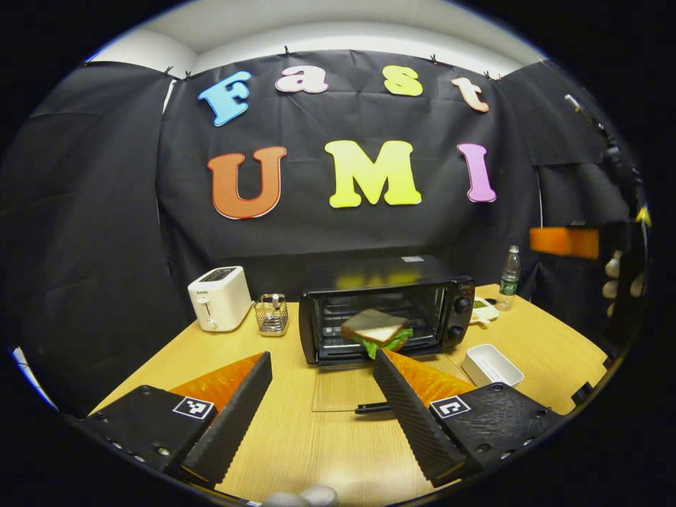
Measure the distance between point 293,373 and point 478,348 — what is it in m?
0.388

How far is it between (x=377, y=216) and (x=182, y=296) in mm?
902

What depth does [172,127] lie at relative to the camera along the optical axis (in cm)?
63.9

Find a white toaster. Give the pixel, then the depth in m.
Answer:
(219,298), 0.526 m

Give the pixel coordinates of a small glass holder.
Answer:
(272, 315)

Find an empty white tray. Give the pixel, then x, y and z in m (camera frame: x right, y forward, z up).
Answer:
[491,364], at (0.301, 0.304, -0.237)

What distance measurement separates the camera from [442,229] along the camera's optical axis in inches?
31.18

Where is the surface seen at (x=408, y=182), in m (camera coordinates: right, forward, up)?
(0.270, 0.785, 0.304)

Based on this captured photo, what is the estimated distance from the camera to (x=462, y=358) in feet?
1.271

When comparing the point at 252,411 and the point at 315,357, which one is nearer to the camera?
the point at 252,411

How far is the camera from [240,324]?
59.3 centimetres

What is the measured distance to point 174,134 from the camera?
65.1cm

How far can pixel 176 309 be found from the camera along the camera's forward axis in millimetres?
760

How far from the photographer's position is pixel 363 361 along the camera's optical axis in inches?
16.06

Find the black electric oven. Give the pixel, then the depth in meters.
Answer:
[434,282], 0.389 meters

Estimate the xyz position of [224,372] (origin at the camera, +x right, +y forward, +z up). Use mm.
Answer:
(-64, 100, -78)

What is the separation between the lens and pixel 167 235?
0.742 metres

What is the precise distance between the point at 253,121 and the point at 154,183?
499 mm

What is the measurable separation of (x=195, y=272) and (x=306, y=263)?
1.619 feet

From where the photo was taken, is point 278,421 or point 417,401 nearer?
point 417,401
